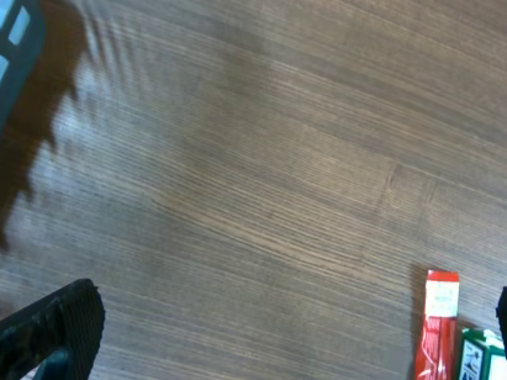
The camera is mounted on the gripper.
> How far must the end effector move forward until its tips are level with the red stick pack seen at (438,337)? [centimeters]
around 13.9 centimeters
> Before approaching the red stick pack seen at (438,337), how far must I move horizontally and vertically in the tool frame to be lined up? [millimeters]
right 102 millimeters; down 180 millimeters
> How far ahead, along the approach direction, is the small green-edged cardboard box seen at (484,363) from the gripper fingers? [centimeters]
around 11.3 centimeters
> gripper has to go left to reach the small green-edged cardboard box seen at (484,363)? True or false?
false
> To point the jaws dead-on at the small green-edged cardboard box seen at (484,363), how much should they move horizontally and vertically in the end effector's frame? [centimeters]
right 12.5 centimeters; down 17.5 centimeters
